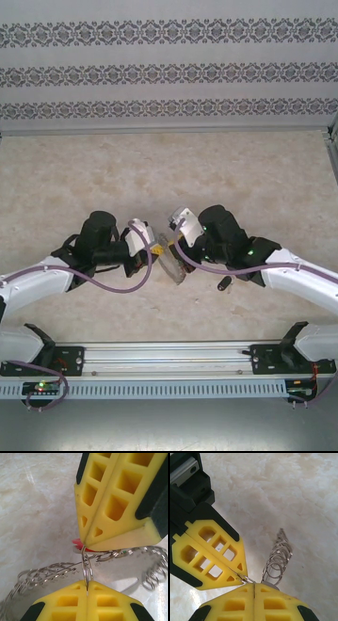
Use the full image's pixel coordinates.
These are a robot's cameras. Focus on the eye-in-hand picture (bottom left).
Q: Taking 40 cm as the threshold, is the spot at pixel (15, 614) beyond it from the camera?
A: No.
Q: Estimate the extra distance from the camera to the spot at pixel (54, 523) compared with the spot at pixel (121, 520). Report lengths in centimetres.
A: 23.7 cm.
Q: What's the range from the camera to the spot at pixel (109, 600) in centimetres?
A: 7.2 cm.
Q: The spot at pixel (9, 478) to the spot at pixel (11, 505), how far in centimetres?
A: 13.5 cm.
Q: Please report the distance between the lens and the spot at pixel (11, 505). Report lengths in centimetres.
A: 33.4 cm.
Q: Hey, which is nearer the camera, the spot at pixel (99, 522) or the spot at pixel (9, 478)?
A: The spot at pixel (99, 522).
